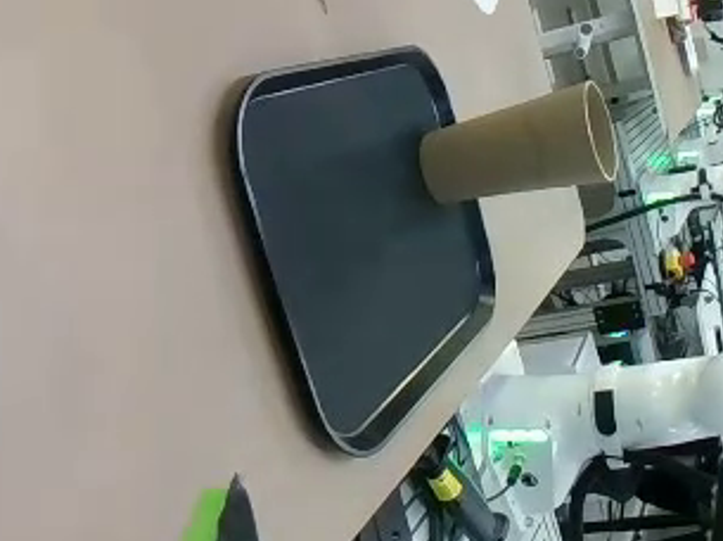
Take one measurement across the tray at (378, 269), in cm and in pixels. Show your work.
True span ≈ 26.2 cm
Opposite edges: (319, 64), (415, 404)
Apparent span = √((415 − 319)² + (404 − 64)²) = 353 px
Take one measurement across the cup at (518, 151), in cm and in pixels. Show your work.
True span ≈ 7.0 cm
Opposite edges: (512, 108), (524, 190)
Apparent span = √((524 − 512)² + (190 − 108)²) = 83 px
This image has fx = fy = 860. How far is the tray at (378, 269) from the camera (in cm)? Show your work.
Depth = focal length × true span ÷ apparent span = 860 × 26.2 ÷ 353 = 63.8 cm
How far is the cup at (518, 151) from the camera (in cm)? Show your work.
Depth = focal length × true span ÷ apparent span = 860 × 7.0 ÷ 83 = 72.5 cm
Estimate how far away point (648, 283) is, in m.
2.465
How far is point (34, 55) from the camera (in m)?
0.371
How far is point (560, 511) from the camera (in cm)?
130.1
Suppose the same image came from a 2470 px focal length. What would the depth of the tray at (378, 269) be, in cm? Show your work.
Depth = focal length × true span ÷ apparent span = 2470 × 26.2 ÷ 353 = 183.3 cm
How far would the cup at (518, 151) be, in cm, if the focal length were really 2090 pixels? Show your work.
Depth = focal length × true span ÷ apparent span = 2090 × 7.0 ÷ 83 = 176.3 cm
